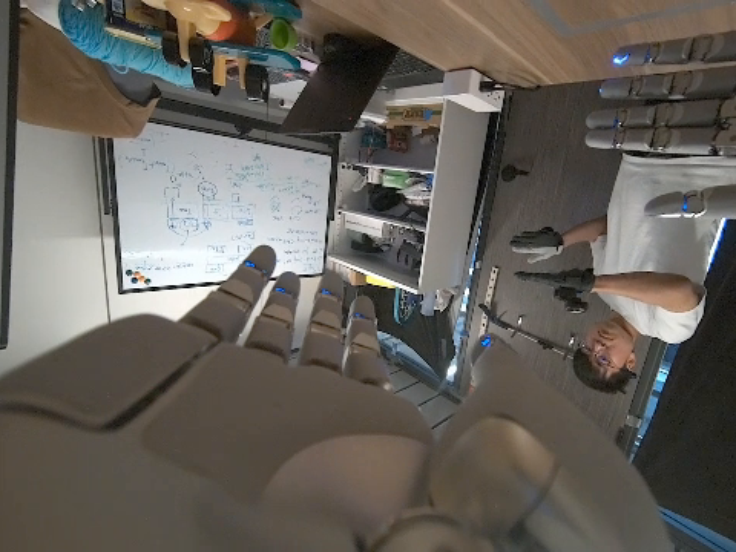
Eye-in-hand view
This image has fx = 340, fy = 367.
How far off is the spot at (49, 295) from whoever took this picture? 67.7 in.
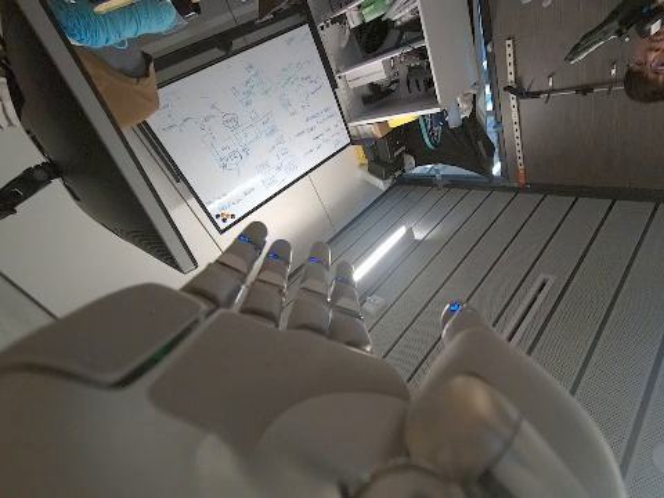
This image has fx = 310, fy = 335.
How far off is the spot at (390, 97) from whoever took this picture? 84.9 in.
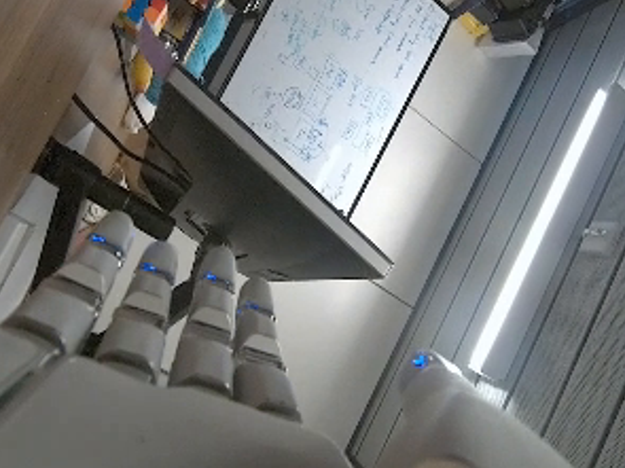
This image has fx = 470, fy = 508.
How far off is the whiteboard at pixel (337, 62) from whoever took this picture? 84.6 in.
